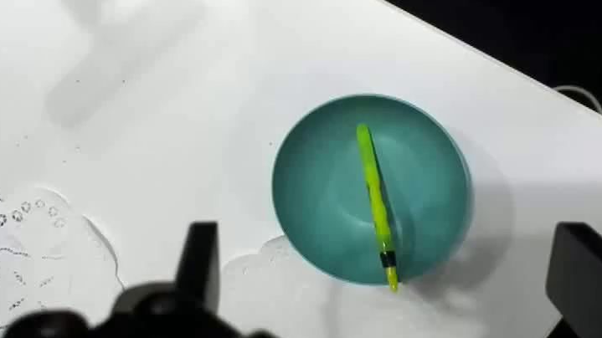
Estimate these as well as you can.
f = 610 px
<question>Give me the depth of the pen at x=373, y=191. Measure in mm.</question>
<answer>About 575mm</answer>
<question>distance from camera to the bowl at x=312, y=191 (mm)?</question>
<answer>About 607mm</answer>
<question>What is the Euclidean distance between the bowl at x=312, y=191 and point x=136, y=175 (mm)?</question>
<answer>About 194mm</answer>
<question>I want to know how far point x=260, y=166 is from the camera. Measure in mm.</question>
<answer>About 621mm</answer>
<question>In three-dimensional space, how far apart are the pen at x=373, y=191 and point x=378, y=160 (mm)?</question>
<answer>About 37mm</answer>
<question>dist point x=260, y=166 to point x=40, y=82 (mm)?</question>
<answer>About 262mm</answer>
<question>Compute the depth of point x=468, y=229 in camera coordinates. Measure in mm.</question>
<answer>About 589mm</answer>
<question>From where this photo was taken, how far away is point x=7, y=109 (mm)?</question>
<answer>About 669mm</answer>
